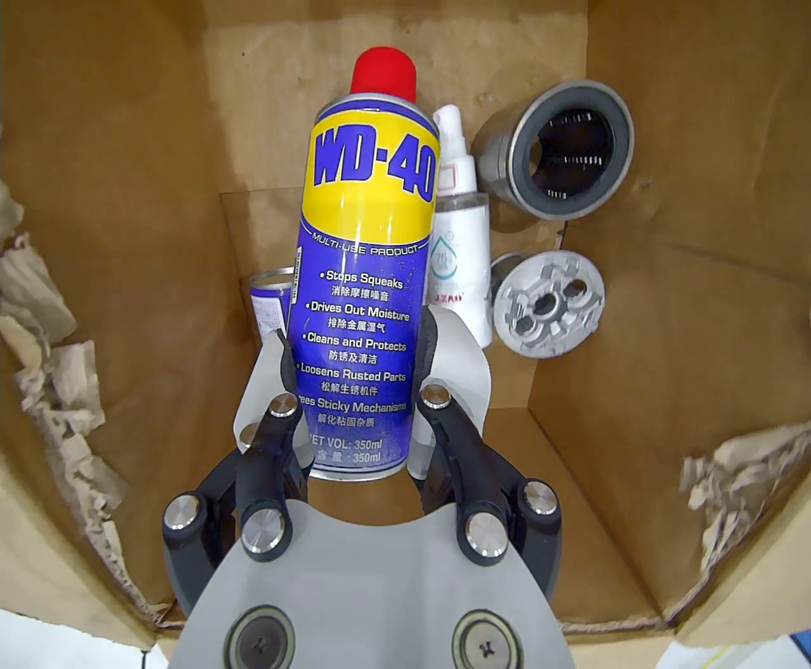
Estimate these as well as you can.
**Question:** A mislabeled point sits on the white spray bottle at (459, 253) although it was supposed to mark the small blue can at (270, 297). Is the mistake an offset to the left or right?
**Answer:** right

**Question:** To centre the open cardboard box at (633, 318) in the photo, should the open cardboard box at (633, 318) be slid right or left, as seen from the camera?
**Answer:** left

**Question:** If I push the small blue can at (270, 297) from its left side, will it move toward the centre or away from the centre of the photo?
**Answer:** toward the centre

**Question:** If the camera swivels sideways, in which direction, left or right, is the open cardboard box at (633, 318) lost before it is ever centred?
**Answer:** left

